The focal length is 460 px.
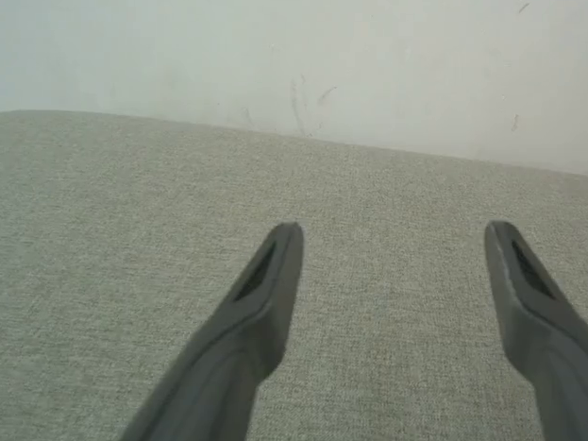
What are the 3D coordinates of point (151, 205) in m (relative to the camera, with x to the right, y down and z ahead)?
(-0.087, -0.011, 0.321)

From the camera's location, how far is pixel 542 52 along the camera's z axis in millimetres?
448

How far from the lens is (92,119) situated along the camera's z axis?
0.45m

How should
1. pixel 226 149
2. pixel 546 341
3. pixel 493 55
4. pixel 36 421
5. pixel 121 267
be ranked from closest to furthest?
pixel 546 341 < pixel 36 421 < pixel 121 267 < pixel 226 149 < pixel 493 55

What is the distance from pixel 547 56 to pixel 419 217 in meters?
0.29

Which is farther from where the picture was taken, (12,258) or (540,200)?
(540,200)

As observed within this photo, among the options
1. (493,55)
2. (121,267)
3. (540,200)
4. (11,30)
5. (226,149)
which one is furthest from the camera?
(11,30)

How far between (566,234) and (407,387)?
173 mm

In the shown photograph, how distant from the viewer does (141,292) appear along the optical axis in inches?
10.12

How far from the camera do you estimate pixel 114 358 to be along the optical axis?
226 mm

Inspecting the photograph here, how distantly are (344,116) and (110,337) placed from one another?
0.38m

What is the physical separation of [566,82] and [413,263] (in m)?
0.35

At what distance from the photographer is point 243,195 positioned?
33.1 cm

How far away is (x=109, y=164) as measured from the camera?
1.203 feet

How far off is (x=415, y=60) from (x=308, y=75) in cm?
12.3

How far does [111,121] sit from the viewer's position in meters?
0.44

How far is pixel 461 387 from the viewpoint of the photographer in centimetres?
20.2

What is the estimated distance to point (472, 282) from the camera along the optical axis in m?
0.25

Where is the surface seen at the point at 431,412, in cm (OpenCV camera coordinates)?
(5.6, 8.0, 19.5)

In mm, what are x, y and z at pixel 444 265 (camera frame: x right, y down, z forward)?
(85, 27, 264)

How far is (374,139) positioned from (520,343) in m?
0.50

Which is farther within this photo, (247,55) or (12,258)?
(247,55)

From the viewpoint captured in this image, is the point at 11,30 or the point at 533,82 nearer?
the point at 533,82
